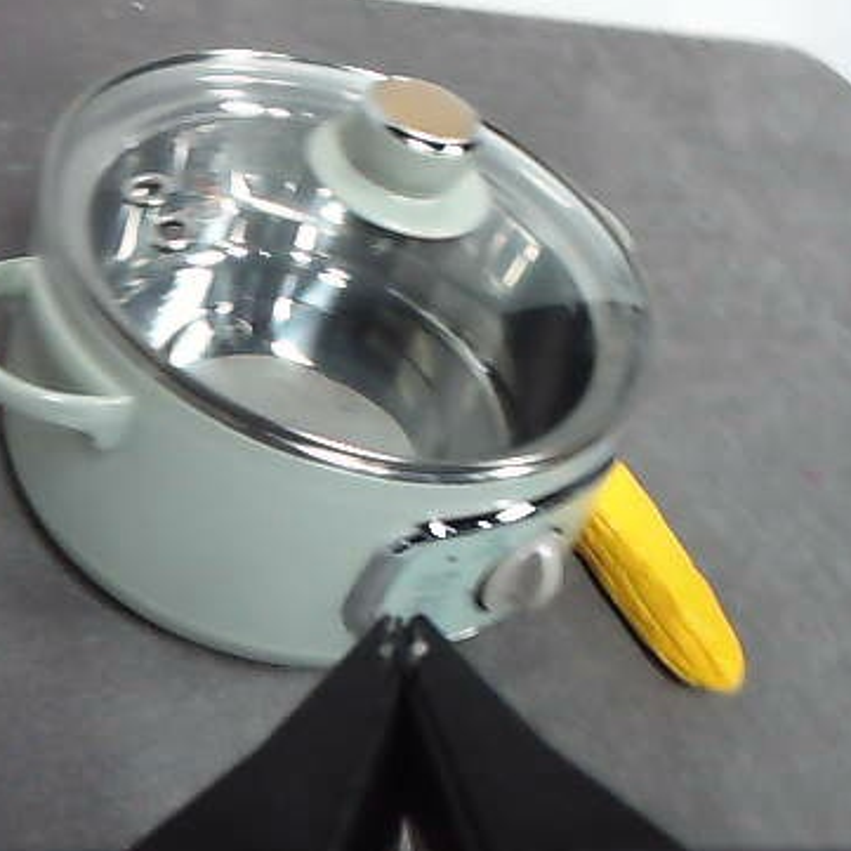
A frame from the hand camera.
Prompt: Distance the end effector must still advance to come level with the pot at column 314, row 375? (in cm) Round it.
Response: 39 cm.

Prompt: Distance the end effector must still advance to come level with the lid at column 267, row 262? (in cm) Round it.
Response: 38 cm.

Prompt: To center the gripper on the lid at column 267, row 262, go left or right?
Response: Left.

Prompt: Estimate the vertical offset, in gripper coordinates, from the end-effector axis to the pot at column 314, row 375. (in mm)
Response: 84 mm down.

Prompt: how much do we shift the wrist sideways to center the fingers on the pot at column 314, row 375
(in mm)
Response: 43 mm to the left.

